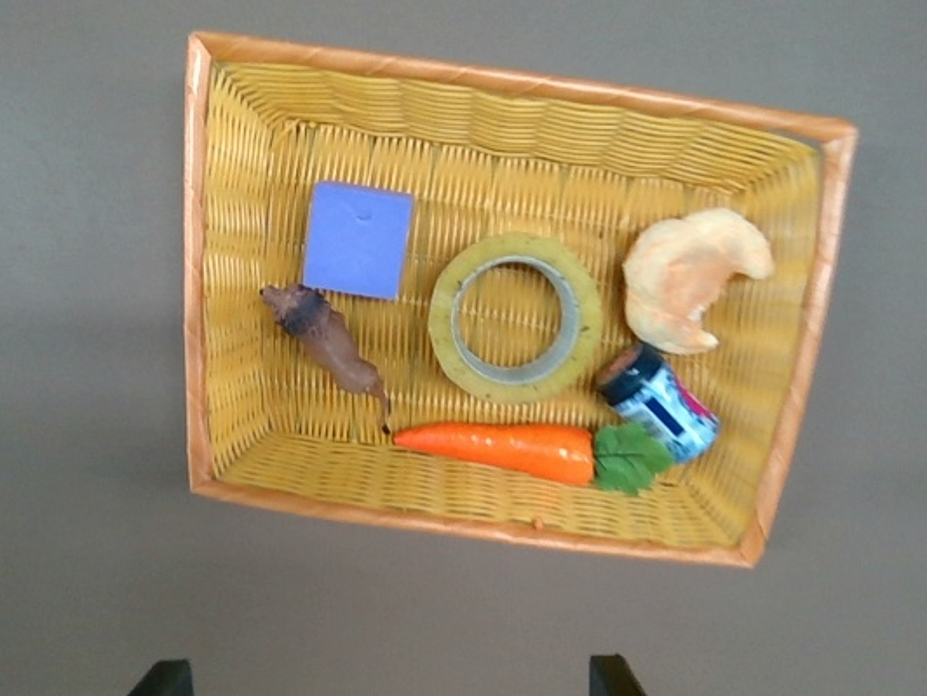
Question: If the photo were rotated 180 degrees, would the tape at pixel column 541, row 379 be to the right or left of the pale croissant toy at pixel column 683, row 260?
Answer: right

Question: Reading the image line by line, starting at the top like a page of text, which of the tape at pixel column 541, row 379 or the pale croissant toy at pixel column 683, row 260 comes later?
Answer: the tape

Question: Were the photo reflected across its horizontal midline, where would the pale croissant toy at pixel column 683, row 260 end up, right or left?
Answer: right

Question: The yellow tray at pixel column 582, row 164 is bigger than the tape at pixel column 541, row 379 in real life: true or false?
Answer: true

